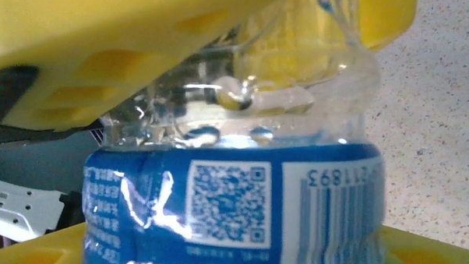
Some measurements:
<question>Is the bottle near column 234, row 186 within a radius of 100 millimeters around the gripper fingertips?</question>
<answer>Yes</answer>
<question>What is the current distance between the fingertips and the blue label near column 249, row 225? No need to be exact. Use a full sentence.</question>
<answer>The distance from the fingertips to the blue label near column 249, row 225 is 5 centimeters.</answer>
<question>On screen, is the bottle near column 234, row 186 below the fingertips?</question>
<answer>No.</answer>
